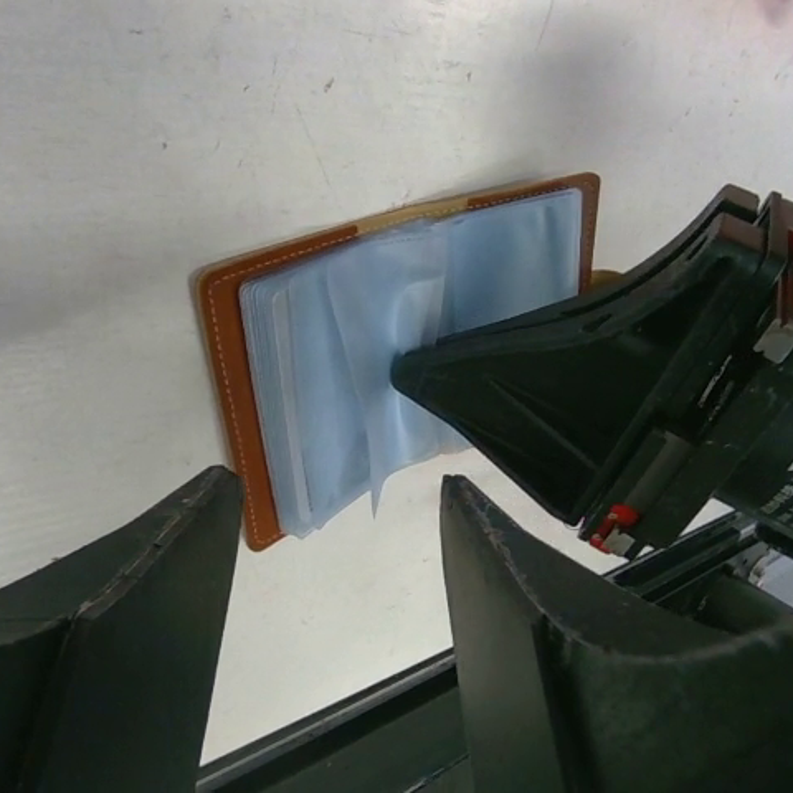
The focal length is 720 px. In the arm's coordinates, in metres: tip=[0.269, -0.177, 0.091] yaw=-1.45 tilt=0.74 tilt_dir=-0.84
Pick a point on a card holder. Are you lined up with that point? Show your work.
Card holder: at (435, 268)
Where the gripper would land if lowered vertically: (172, 353)
Offset right in the image ≈ 0.094 m
Offset up in the image ≈ 0.011 m
Image right, in the arm's axes = (cos(yaw), sin(yaw)) = (cos(-1.45), sin(-1.45)) = (0.121, -0.993)
Image up, in the arm's axes = (-sin(yaw), cos(yaw)) = (0.993, 0.121)
Move = offset right × image right + offset up × image up = 0.094 × (0.121, -0.993) + 0.011 × (0.993, 0.121) = (0.022, -0.092) m
New position = tip + move = (0.269, -0.177) + (0.022, -0.092) = (0.291, -0.269) m
Length of the move = √(0.022² + (-0.092)²) = 0.095 m
Lined up (within 0.02 m)? 0.095 ≥ 0.02, so no
